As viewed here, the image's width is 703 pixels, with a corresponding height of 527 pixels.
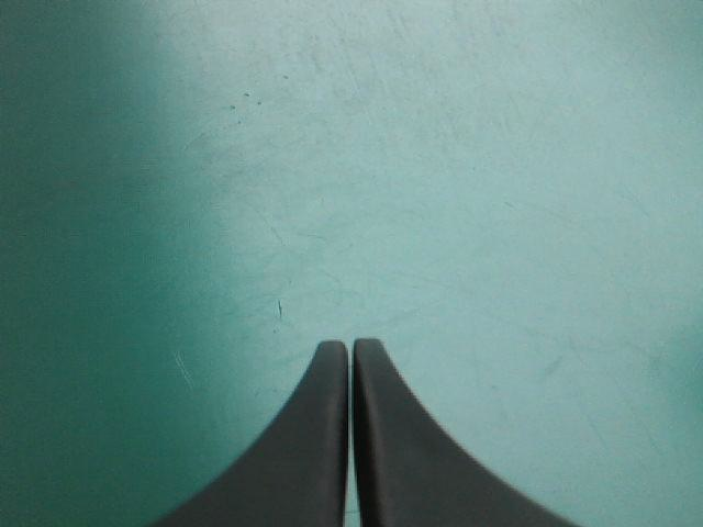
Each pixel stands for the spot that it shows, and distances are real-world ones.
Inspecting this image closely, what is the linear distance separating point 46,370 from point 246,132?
0.562ft

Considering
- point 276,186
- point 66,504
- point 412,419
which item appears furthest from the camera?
point 276,186

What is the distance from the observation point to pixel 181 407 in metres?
0.259

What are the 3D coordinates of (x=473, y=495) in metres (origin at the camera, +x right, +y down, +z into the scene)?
(0.015, 0.030, 0.063)

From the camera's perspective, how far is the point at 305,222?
1.023 ft

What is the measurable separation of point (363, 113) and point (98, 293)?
19.1 cm

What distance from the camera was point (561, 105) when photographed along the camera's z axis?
1.211ft

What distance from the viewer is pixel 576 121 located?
0.364 m

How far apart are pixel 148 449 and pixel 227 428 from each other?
0.036m

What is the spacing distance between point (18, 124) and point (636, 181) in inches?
14.92

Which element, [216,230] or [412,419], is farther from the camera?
[216,230]

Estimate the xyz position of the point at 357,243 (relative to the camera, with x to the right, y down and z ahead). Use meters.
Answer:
(0.006, 0.004, 0.308)

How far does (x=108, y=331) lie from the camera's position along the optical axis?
273mm

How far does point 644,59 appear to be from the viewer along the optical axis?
0.396 meters

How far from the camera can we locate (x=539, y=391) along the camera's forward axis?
276 mm

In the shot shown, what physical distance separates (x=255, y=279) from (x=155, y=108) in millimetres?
135

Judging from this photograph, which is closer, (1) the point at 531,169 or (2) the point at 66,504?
(2) the point at 66,504

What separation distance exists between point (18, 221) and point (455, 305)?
0.791 feet

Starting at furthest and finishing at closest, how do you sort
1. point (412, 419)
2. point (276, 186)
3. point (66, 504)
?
point (276, 186) > point (66, 504) > point (412, 419)

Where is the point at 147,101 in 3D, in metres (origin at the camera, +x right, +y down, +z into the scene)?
(-0.126, -0.085, 0.345)

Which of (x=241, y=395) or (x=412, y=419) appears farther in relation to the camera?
(x=241, y=395)

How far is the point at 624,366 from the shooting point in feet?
0.935

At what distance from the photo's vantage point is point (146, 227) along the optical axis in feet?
0.992
